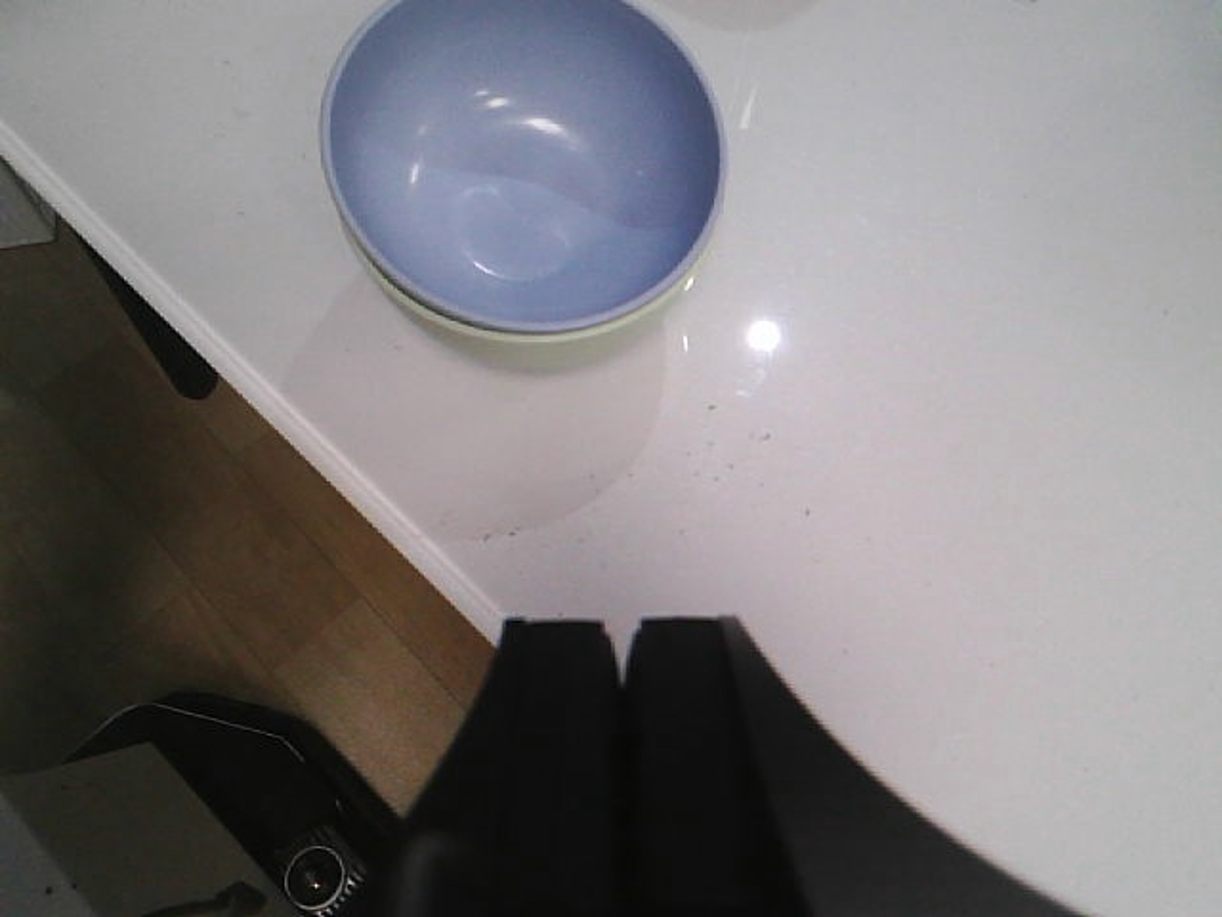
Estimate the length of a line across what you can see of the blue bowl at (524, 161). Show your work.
Real size: about 13.2 cm
Opposite edges: (325, 168), (722, 168)
Size in pixels = 722 - 325 = 397 px
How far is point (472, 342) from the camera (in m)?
0.316
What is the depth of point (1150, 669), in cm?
32.7
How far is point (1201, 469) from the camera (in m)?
0.361
